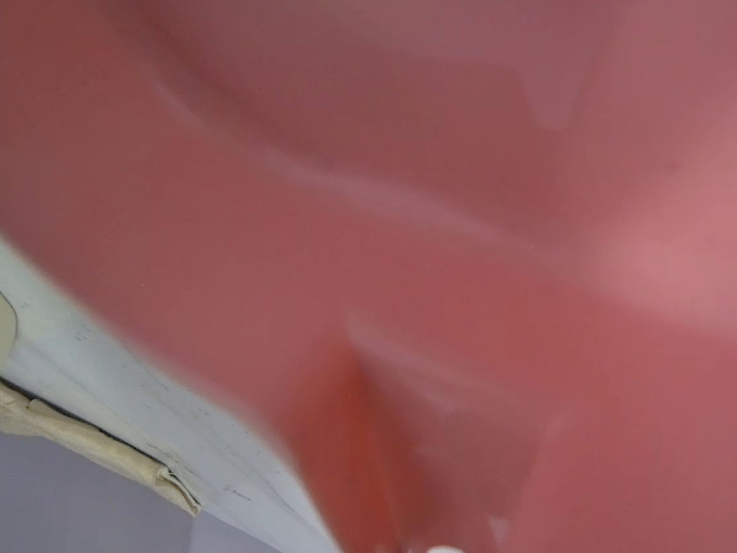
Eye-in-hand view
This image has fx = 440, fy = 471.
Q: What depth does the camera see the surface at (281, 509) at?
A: about 32.1 centimeters
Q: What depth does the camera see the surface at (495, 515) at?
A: about 12.8 centimeters
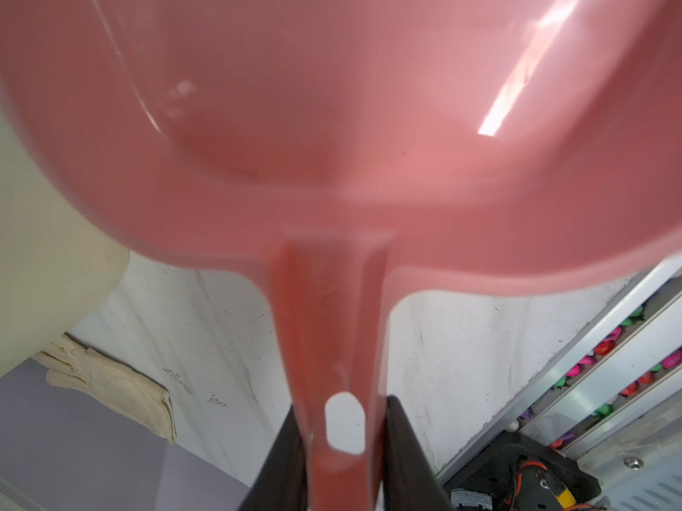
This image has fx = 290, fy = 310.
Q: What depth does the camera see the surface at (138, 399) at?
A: about 39.9 centimeters
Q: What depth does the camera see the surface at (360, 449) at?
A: about 7.1 centimeters
